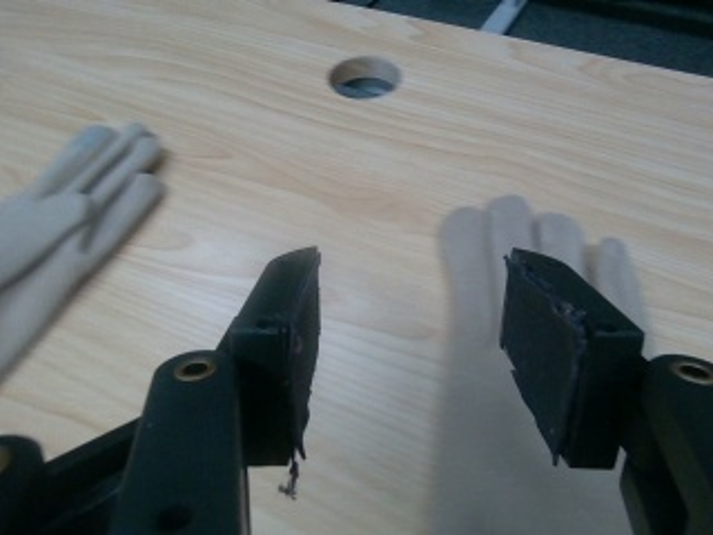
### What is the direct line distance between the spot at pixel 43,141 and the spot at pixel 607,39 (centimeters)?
143.7 cm.

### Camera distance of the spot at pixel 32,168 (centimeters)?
29.1 cm.

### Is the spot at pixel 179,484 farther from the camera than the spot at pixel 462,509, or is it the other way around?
The spot at pixel 462,509.

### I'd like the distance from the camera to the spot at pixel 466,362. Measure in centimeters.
20.6 cm.

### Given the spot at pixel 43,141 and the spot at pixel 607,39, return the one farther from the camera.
The spot at pixel 607,39.

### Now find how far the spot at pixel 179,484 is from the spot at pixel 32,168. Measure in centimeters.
31.0 cm.

